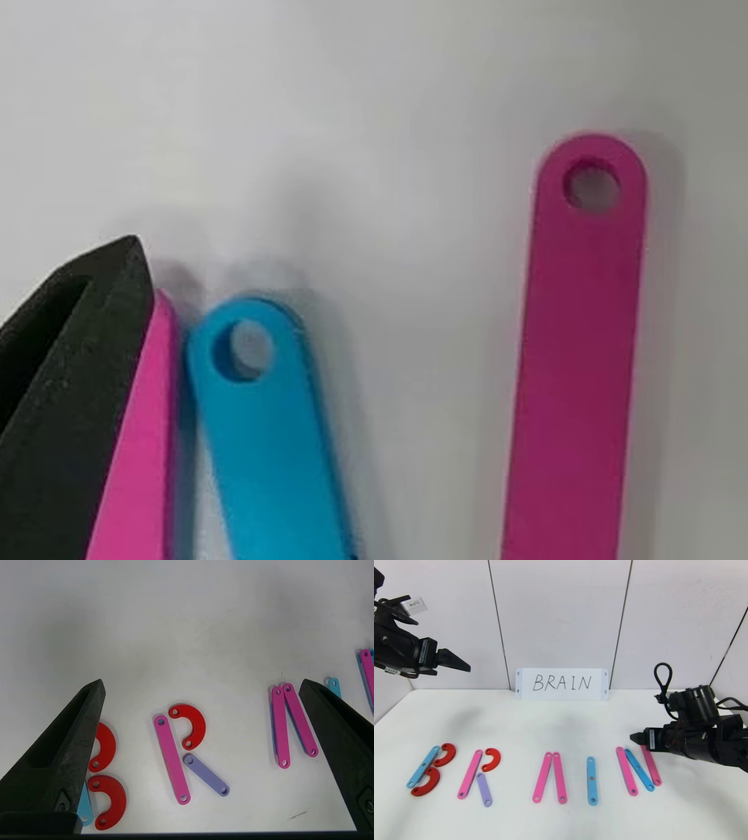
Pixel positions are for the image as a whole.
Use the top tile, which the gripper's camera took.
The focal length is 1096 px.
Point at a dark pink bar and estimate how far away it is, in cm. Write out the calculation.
Location: (562, 503)
Endpoints: (504, 508), (621, 518)
Size in the image = √((621 - 504)² + (518 - 508)²) = 117 px
Real size ≈ 1.8 cm
Distance from the camera = focal length × real size / size in the image = 1096 × 1.8 / 117 = 16.9 cm
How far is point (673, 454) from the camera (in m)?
0.172
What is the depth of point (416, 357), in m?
0.177
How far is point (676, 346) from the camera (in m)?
0.173
